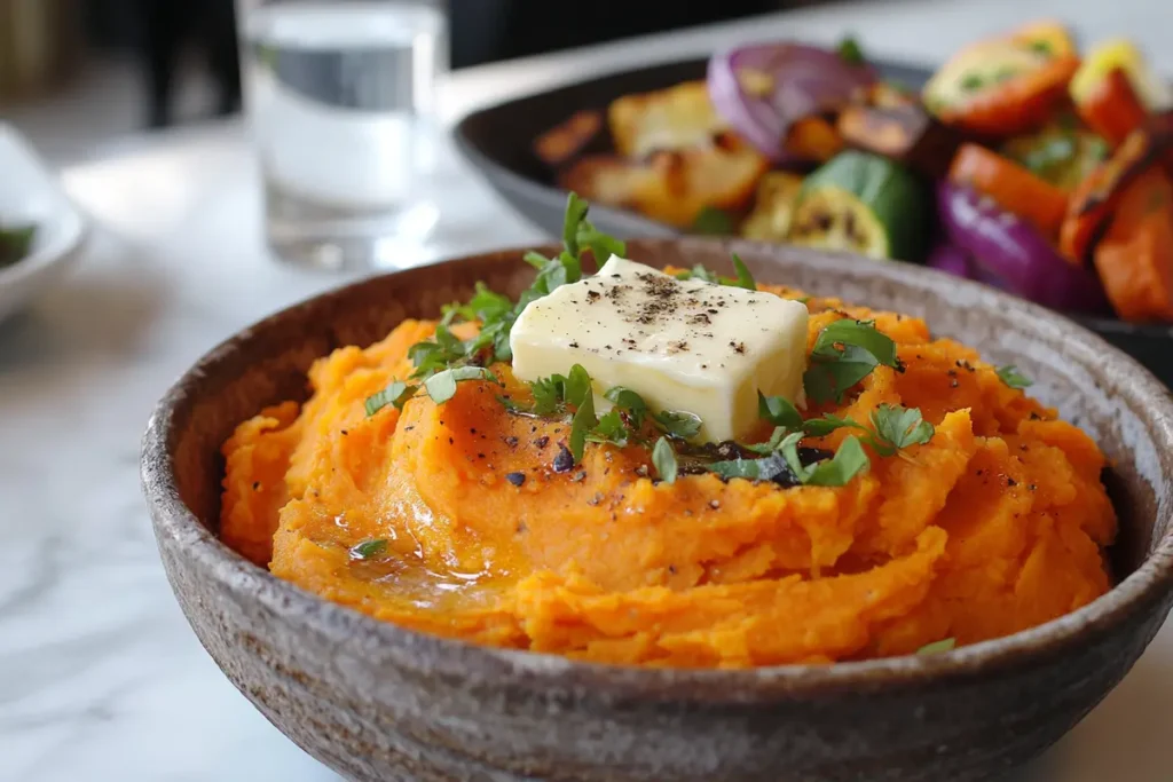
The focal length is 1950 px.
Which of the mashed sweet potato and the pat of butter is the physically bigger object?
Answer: my pick is the mashed sweet potato
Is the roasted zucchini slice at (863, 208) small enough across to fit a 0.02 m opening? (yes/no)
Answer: No.
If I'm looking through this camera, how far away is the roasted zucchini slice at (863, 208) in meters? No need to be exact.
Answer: Approximately 0.48 m.
